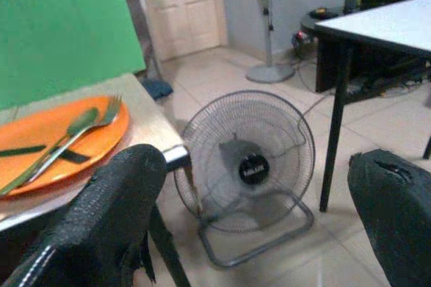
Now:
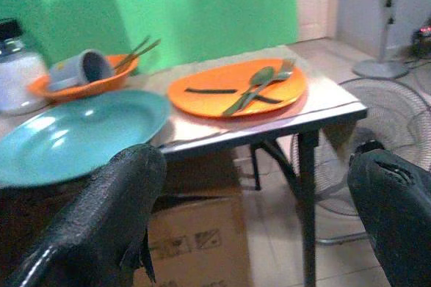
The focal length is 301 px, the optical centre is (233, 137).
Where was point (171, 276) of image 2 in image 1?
out of view
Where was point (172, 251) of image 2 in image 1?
out of view
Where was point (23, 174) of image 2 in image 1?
out of view
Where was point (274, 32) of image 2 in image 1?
[114, 61]
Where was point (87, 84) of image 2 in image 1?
out of view
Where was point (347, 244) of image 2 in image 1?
[248, 262]
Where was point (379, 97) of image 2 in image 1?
[253, 110]
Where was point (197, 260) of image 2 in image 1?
out of view
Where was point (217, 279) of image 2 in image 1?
out of view
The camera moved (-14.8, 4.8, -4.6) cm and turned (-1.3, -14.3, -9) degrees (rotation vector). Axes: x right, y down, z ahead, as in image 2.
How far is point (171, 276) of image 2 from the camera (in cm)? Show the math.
In image 1: out of view, so can't triangulate
Depth ≈ 63.8 cm
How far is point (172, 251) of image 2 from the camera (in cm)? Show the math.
In image 1: out of view, so can't triangulate
Depth ≈ 59.9 cm
